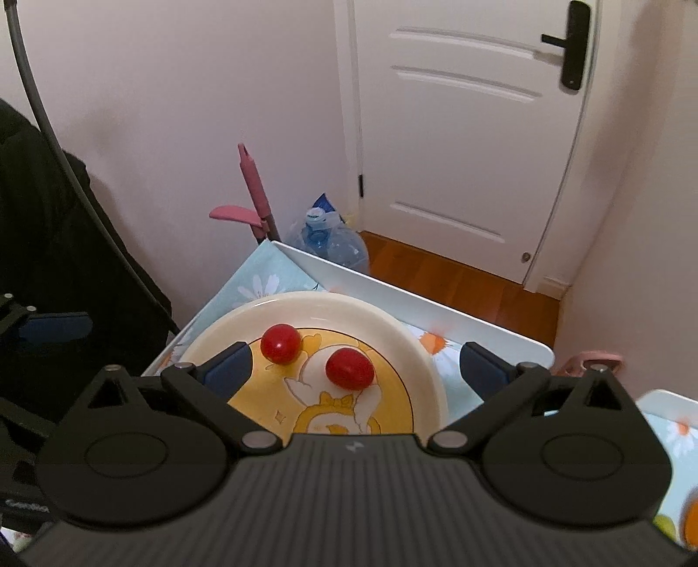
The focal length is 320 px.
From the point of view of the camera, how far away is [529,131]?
0.836 m

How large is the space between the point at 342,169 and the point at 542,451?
1317 mm

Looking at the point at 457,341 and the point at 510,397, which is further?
the point at 457,341

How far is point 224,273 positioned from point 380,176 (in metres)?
0.719

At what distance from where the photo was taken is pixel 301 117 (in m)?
0.954

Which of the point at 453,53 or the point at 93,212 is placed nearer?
the point at 93,212

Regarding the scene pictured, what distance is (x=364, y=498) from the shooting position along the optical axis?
0.042m

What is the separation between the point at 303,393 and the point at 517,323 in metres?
1.137

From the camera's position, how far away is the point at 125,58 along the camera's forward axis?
408 millimetres

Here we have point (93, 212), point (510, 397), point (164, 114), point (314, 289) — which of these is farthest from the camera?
point (164, 114)

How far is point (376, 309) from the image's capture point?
0.250 meters

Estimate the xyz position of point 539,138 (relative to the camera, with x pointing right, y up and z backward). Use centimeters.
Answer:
(57.7, 40.3, -83.1)

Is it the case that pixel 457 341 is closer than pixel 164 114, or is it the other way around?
pixel 457 341

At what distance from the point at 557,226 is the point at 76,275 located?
131.1 cm

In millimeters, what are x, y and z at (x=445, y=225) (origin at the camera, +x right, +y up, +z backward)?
(372, 170, -1268)

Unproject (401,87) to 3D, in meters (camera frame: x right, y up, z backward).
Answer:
(0.162, 0.606, -0.964)

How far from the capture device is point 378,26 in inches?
33.07

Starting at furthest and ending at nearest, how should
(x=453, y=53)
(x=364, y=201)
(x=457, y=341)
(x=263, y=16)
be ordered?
(x=364, y=201) > (x=453, y=53) > (x=263, y=16) > (x=457, y=341)

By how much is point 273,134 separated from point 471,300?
944 millimetres

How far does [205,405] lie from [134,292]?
0.520m

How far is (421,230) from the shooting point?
53.24 inches

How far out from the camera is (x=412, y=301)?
0.256 m

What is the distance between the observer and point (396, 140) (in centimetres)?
112.0
